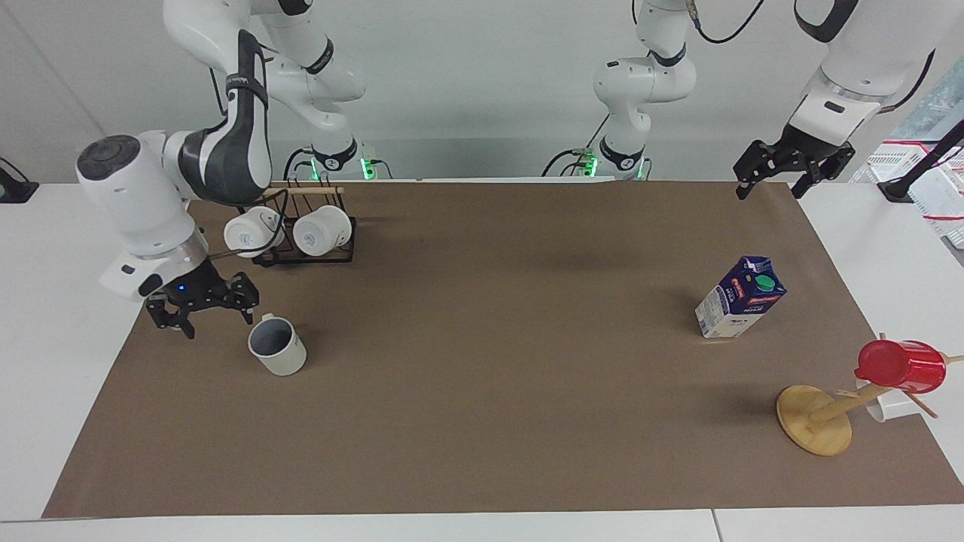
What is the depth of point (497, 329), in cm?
99.0
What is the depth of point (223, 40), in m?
0.651
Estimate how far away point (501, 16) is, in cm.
149.8
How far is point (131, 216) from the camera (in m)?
0.554
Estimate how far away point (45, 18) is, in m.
1.439
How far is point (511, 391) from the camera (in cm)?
90.7
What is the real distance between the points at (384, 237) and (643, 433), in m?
0.717
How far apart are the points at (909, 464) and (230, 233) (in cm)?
137.0
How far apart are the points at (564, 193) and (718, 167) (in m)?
1.206
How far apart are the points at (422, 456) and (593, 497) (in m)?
0.307
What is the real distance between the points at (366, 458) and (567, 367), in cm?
42.1
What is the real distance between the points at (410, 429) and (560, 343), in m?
0.349
